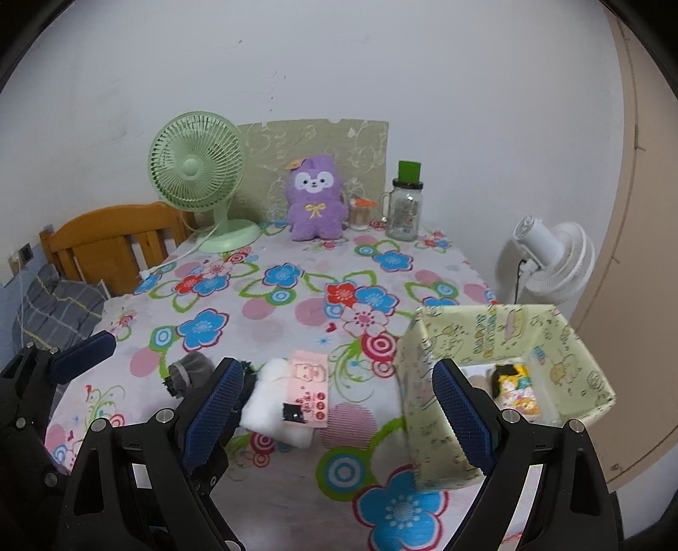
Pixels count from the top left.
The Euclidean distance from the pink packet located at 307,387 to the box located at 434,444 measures 13.9 cm.
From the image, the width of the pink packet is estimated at 4.1 cm.
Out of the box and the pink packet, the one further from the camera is the pink packet.
